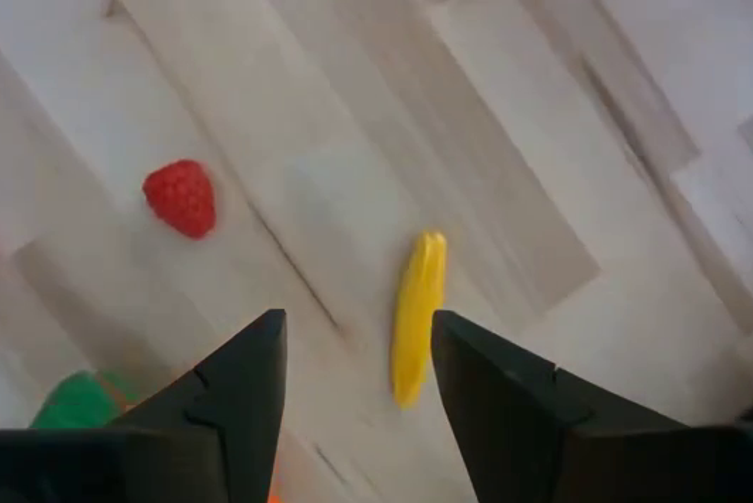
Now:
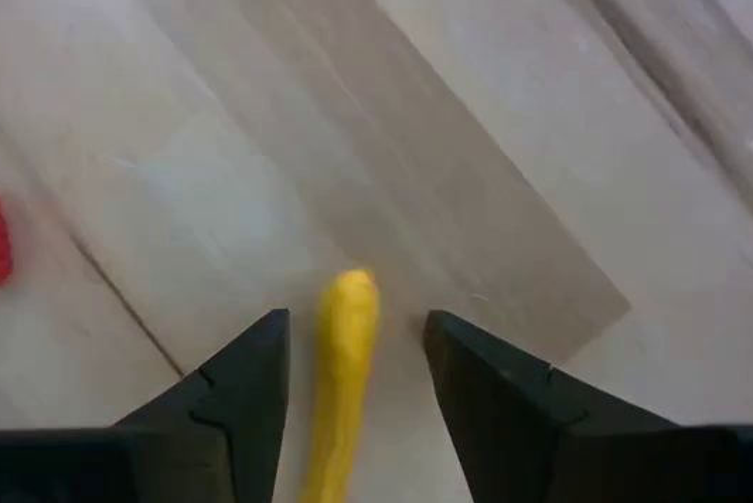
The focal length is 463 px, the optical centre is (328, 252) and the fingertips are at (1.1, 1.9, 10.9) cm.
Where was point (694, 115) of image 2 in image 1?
[642, 153]
